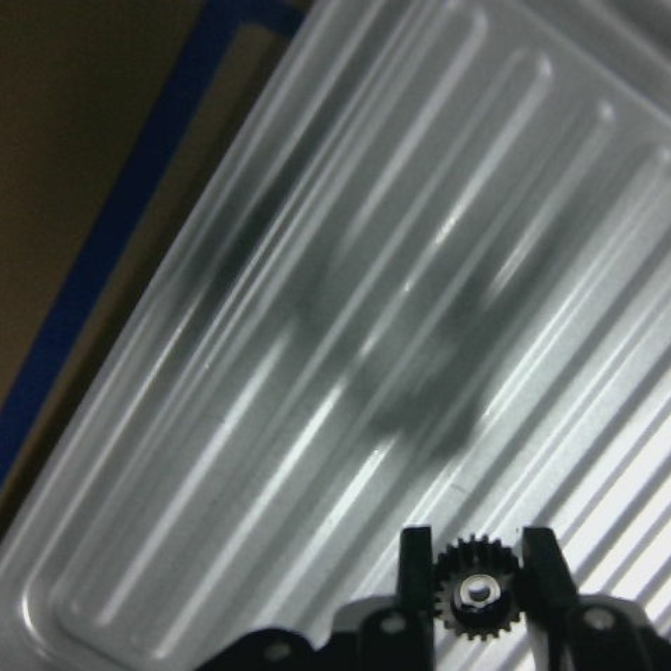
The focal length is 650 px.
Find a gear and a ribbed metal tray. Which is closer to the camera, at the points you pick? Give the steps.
Gear: pixel (477, 572), depth: about 13.8 cm
Ribbed metal tray: pixel (517, 264), depth: about 17.4 cm
Comparison: 13.8 < 17.4
Answer: gear
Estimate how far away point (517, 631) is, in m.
0.122
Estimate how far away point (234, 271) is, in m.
0.175
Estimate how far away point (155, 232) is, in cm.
17.5
